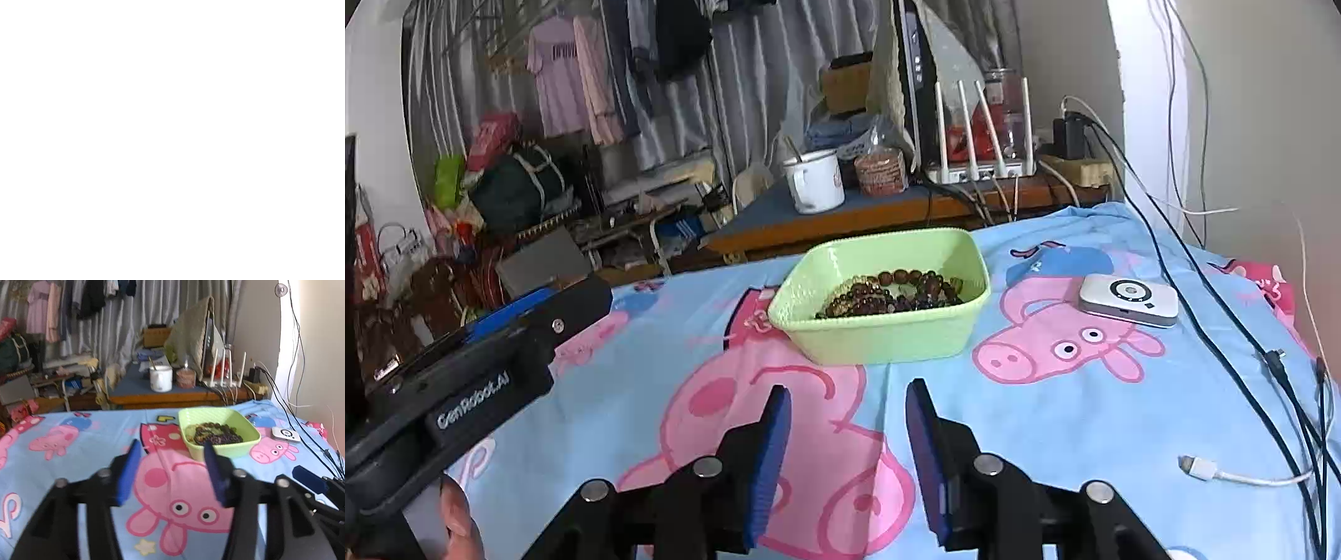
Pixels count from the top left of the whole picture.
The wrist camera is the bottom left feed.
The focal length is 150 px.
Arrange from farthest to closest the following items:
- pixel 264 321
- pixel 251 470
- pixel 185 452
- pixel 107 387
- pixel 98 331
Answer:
pixel 98 331 > pixel 107 387 > pixel 264 321 > pixel 185 452 > pixel 251 470

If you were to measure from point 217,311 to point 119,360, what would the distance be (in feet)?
3.925

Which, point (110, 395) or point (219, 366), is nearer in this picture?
point (110, 395)

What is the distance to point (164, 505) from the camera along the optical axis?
216 mm

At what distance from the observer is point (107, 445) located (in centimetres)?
34.1

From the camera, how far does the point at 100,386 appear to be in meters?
1.123

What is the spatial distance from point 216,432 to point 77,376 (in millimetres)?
2001

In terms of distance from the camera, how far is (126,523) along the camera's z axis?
0.595 feet

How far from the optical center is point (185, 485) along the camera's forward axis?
0.254m

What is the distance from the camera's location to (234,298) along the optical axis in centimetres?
61.5

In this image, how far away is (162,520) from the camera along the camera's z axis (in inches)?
7.58

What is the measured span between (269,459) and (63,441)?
51.8 centimetres

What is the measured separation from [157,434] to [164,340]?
1.380 meters

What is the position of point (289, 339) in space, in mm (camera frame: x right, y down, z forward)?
(522, -340, 452)

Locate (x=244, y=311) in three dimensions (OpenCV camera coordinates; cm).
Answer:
(41.4, -60.8, 62.8)

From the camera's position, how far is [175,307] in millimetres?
1484

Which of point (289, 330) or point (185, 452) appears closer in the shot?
point (185, 452)

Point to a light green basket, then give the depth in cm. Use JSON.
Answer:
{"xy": [229, 449], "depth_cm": 28.1}
